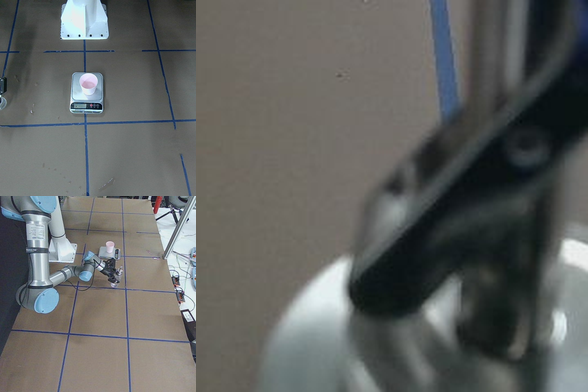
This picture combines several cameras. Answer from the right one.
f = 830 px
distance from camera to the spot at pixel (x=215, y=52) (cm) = 45.1
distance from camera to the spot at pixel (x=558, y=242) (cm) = 14.3
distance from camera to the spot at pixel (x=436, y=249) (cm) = 13.9
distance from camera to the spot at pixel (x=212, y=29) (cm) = 46.9
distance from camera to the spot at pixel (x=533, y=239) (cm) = 13.8
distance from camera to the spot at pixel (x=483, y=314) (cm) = 15.0
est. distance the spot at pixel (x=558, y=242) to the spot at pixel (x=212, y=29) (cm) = 36.6
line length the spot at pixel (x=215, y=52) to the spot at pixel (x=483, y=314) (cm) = 33.7
